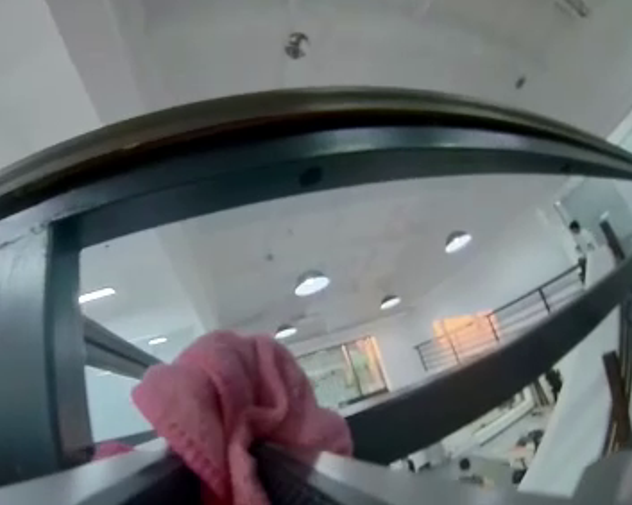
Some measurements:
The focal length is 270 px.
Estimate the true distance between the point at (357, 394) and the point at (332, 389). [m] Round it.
~0.7 meters
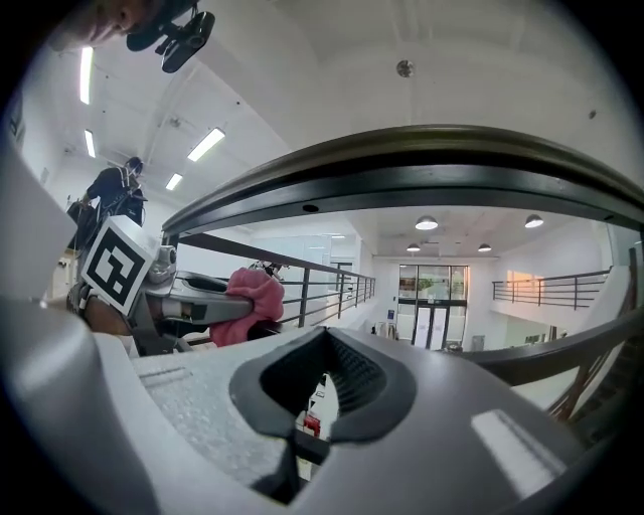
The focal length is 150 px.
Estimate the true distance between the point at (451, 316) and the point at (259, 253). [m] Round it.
~8.0 meters
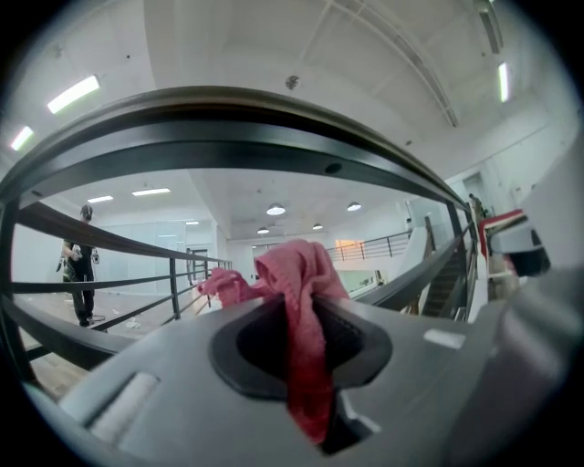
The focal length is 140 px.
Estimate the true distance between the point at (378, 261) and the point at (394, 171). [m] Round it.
~6.0 meters
